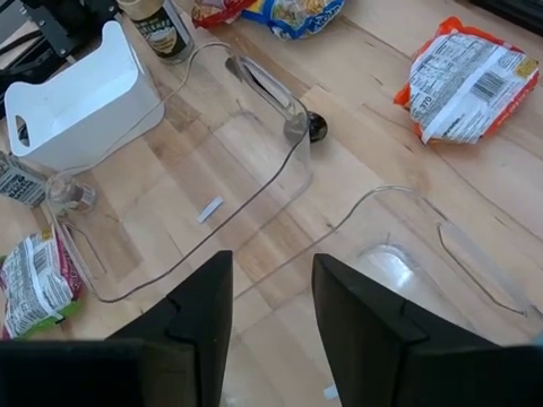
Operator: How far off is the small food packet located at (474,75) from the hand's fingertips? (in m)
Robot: 0.360 m
